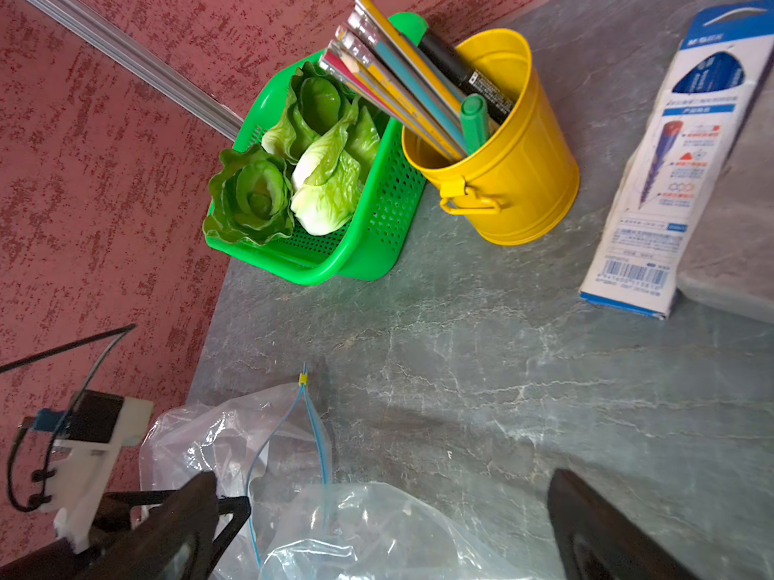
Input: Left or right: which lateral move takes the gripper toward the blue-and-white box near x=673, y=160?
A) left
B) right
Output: B
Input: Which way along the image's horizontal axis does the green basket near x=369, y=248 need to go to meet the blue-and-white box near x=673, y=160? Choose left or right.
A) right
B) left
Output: A
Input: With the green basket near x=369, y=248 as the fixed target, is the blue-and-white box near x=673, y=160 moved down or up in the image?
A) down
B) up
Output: A
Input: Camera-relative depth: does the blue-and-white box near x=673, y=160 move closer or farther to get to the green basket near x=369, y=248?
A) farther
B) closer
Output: A
